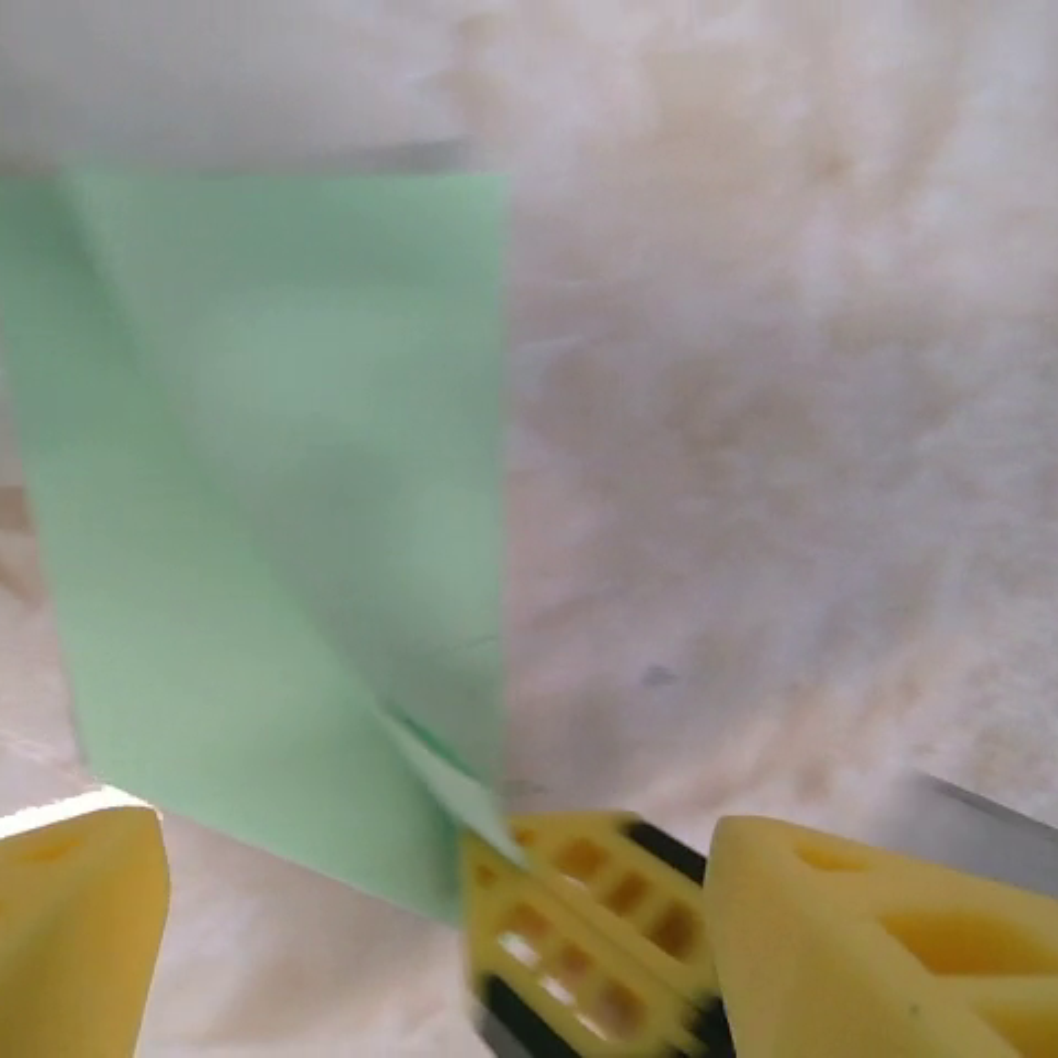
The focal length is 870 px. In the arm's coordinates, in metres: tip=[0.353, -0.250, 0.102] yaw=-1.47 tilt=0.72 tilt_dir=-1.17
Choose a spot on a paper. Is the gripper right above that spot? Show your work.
Paper: at (256, 384)
Where the gripper would land: (149, 640)
Offset right in the picture ~ 0.022 m
Offset up in the picture ~ 0.044 m
Picture right, in the arm's axes = (cos(yaw), sin(yaw)) = (cos(-1.47), sin(-1.47)) = (0.101, -0.995)
Picture up, in the arm's axes = (-sin(yaw), cos(yaw)) = (0.995, 0.101)
Move = offset right * picture right + offset up * picture up = 0.022 * (0.101, -0.995) + 0.044 * (0.995, 0.101) = (0.046, -0.017) m
Target = tip + move = (0.353, -0.250) + (0.046, -0.017) = (0.399, -0.267) m
Length of the move = sqrt(0.046**2 + (-0.017)**2) = 0.049 m
Lined up (within 0.02 m)? 0.049 >= 0.02, so no
